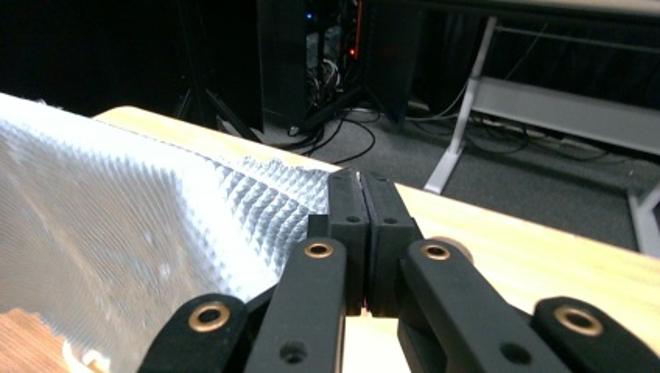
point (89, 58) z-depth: 3.6 ft.
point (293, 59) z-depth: 4.7 ft.
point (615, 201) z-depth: 4.5 ft.
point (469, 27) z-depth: 5.3 ft.
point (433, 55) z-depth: 5.8 ft.
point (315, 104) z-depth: 5.5 ft.
